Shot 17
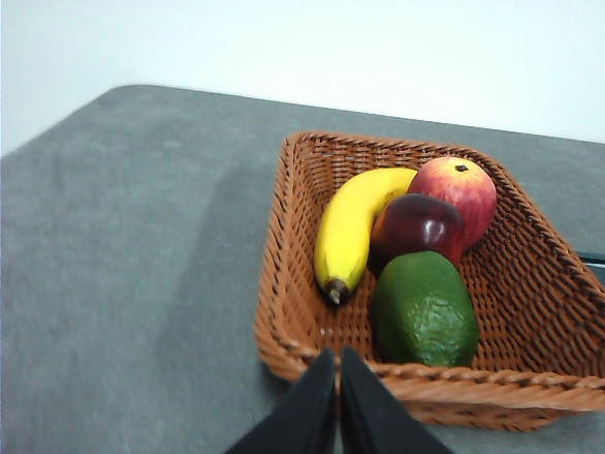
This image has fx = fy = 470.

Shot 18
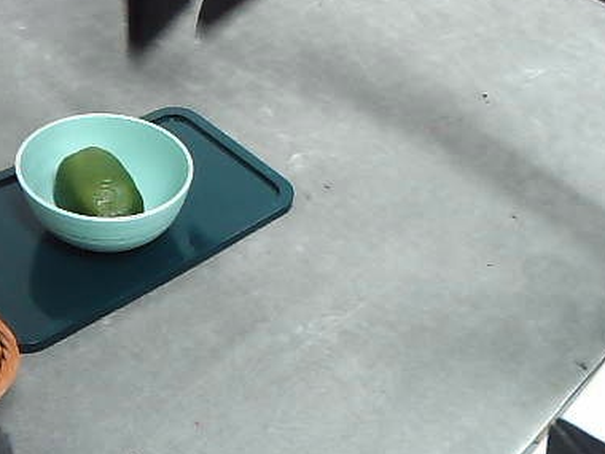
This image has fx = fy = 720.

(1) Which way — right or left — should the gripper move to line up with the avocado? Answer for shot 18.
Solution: left
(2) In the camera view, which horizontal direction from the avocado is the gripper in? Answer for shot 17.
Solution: left
